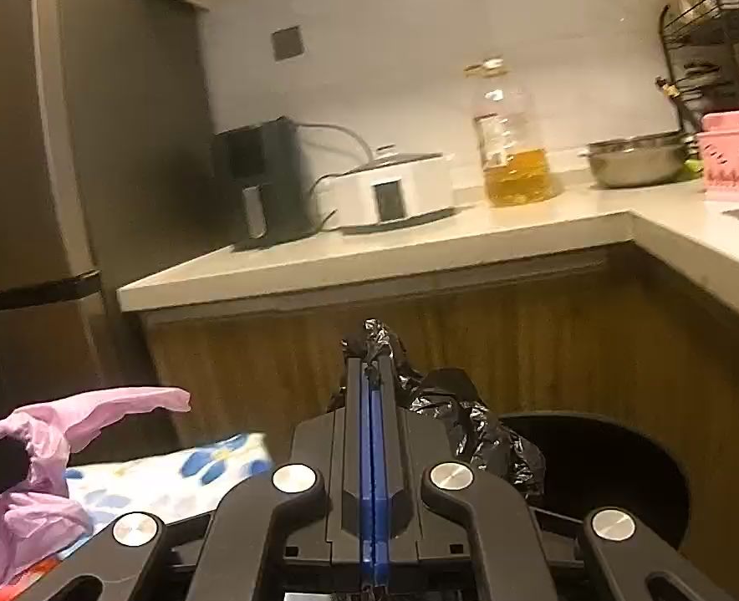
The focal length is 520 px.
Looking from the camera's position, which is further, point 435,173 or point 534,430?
point 435,173

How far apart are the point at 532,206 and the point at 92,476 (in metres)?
0.897

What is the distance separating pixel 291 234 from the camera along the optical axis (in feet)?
4.031

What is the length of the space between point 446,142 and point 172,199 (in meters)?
0.725

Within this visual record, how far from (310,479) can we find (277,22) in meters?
1.511

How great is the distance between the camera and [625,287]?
2.583 ft

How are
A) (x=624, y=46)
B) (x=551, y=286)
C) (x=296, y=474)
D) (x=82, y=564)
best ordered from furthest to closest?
(x=624, y=46) > (x=551, y=286) > (x=296, y=474) > (x=82, y=564)

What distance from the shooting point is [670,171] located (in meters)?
0.994

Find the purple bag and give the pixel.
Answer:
(68, 424)

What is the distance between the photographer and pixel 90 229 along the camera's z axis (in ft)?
3.019

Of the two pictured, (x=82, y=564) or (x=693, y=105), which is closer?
(x=82, y=564)

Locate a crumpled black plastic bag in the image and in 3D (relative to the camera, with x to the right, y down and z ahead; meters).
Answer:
(470,424), at (0.027, 0.034, 0.137)

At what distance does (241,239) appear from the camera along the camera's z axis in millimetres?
1219

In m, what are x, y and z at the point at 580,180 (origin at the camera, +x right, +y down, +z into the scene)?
(0.548, -0.303, 1.236)

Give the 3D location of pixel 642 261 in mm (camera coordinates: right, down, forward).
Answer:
(442, -55, 754)

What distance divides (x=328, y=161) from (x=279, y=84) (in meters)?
0.274

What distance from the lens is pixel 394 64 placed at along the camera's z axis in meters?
1.291

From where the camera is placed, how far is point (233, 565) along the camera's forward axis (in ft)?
0.220

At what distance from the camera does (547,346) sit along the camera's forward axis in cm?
84.5
